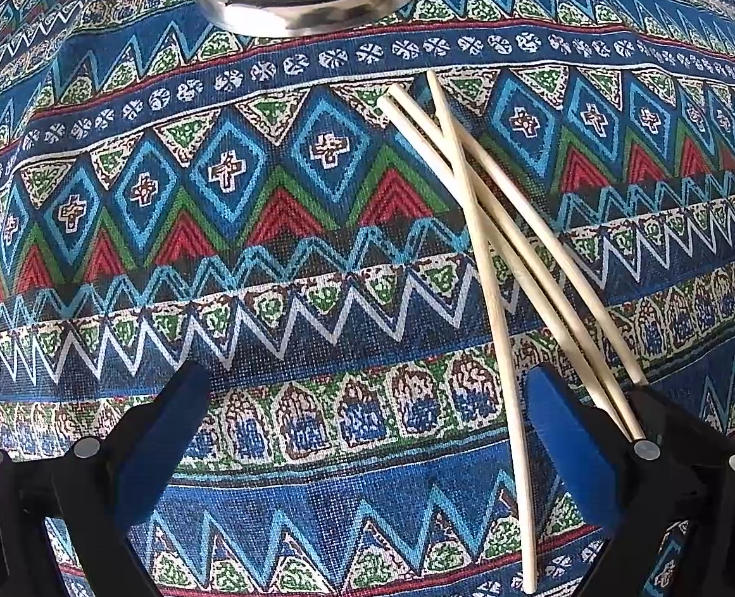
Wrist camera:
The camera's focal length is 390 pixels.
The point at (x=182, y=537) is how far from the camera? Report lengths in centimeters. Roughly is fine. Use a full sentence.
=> The distance between the lens and the point at (x=182, y=537) is 11 cm.
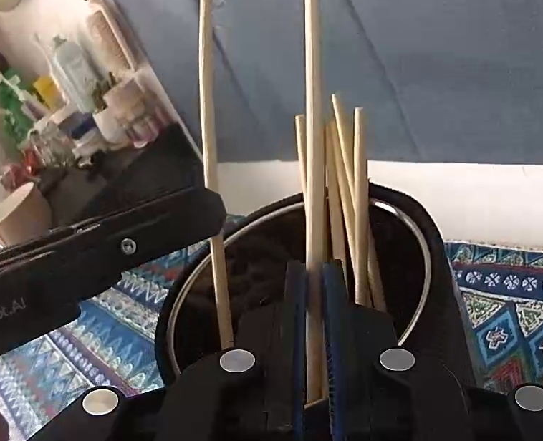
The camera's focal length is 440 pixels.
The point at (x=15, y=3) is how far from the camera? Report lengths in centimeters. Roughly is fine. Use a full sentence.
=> The distance between the lens and the point at (x=15, y=3) is 75 cm.
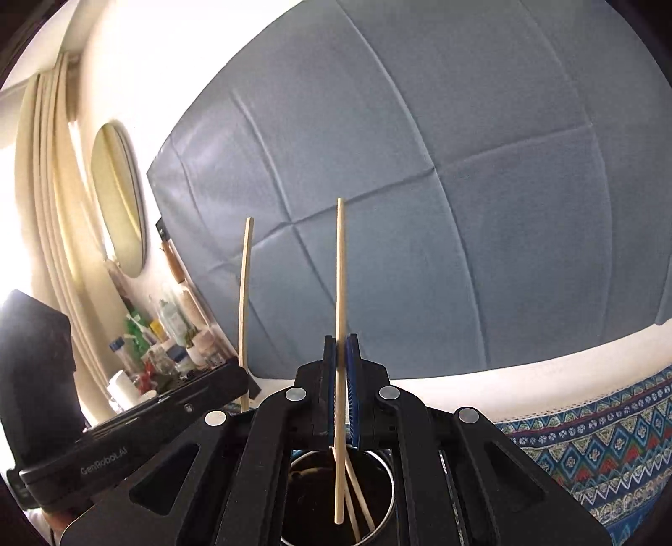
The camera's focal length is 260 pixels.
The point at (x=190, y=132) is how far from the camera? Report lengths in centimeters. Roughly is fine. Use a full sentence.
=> The distance between the lens and the point at (x=190, y=132) is 38 cm.
